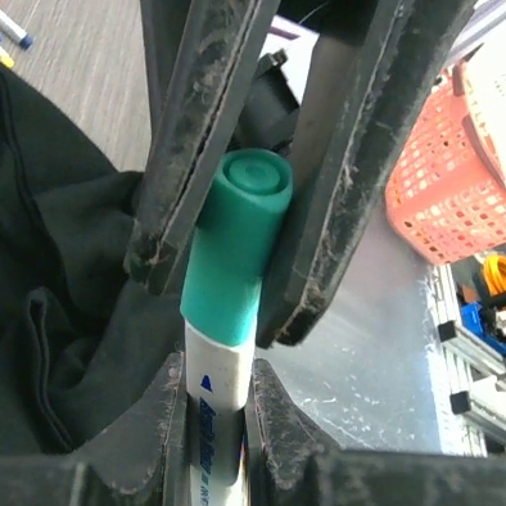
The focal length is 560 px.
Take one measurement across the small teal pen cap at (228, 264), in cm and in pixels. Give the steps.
Physical size: about 3.4 cm
Opposite edges: (208, 337), (261, 149)
Size in the image = sqrt((261 - 208)^2 + (337 - 149)^2) = 195 px
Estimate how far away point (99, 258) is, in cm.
36.7
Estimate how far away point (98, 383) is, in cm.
29.9
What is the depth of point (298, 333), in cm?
8.8
